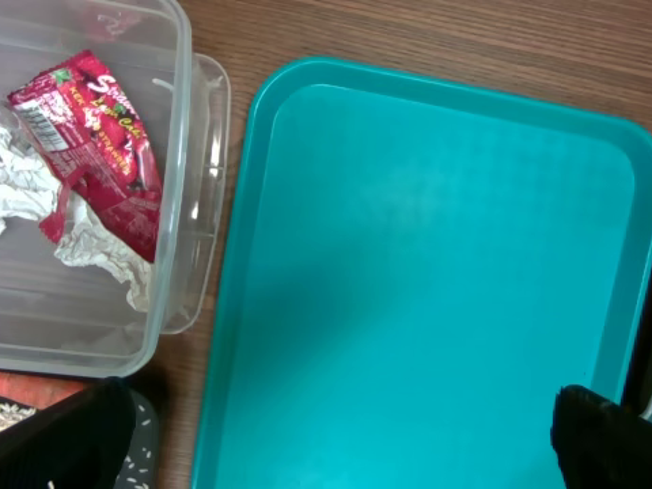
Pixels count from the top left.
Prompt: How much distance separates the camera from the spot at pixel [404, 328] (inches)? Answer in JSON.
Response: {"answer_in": 12.8}

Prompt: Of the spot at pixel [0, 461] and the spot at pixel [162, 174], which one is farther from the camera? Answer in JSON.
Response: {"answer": "spot at pixel [162, 174]"}

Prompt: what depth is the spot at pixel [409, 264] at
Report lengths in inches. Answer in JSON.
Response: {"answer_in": 12.6}

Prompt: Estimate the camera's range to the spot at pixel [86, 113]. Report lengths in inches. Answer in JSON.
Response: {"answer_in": 11.0}

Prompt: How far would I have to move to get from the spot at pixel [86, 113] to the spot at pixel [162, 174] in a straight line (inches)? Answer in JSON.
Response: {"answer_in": 2.2}

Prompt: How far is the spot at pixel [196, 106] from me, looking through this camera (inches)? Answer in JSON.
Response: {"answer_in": 11.6}

